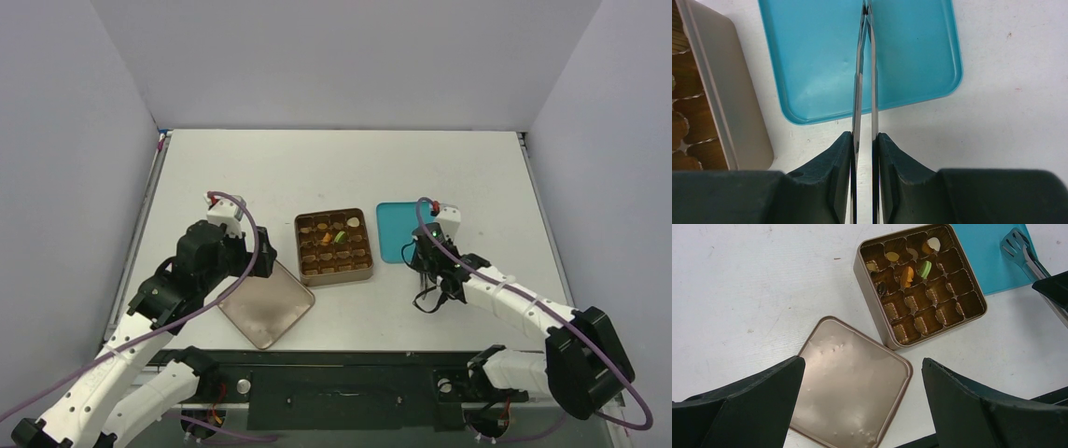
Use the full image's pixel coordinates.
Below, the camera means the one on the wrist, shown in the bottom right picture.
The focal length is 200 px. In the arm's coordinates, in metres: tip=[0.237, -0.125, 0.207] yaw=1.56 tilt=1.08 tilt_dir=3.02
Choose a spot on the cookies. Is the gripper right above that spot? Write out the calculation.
Cookies: pixel (908, 274)
Spot straight below the gripper: (843, 368)
Error right in the image ≈ 0.100 m
Error up in the image ≈ 0.158 m
Image right, in the arm's axes = (cos(yaw), sin(yaw)) = (cos(1.56), sin(1.56)) = (0.011, 1.000)
Image up, in the arm's axes = (-sin(yaw), cos(yaw)) = (-1.000, 0.011)
Move = error right × image right + error up × image up = 0.100 × (0.011, 1.000) + 0.158 × (-1.000, 0.011) = (-0.157, 0.102) m
Goal = tip + move = (0.237, -0.125) + (-0.157, 0.102) = (0.080, -0.023) m
Distance to move = √((-0.157)² + 0.102²) = 0.187 m
Lined up (within 0.02 m)? 0.187 ≥ 0.02, so no
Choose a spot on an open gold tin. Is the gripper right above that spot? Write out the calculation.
Open gold tin: pixel (976, 311)
Spot straight below the gripper: (843, 368)
Error right in the image ≈ 0.229 m
Error up in the image ≈ 0.104 m
Image right, in the arm's axes = (cos(yaw), sin(yaw)) = (cos(1.56), sin(1.56)) = (0.011, 1.000)
Image up, in the arm's axes = (-sin(yaw), cos(yaw)) = (-1.000, 0.011)
Move = error right × image right + error up × image up = 0.229 × (0.011, 1.000) + 0.104 × (-1.000, 0.011) = (-0.101, 0.230) m
Goal = tip + move = (0.237, -0.125) + (-0.101, 0.230) = (0.136, 0.105) m
Distance to move = √((-0.101)² + 0.230²) = 0.251 m
Lined up (within 0.02 m)? 0.251 ≥ 0.02, so no
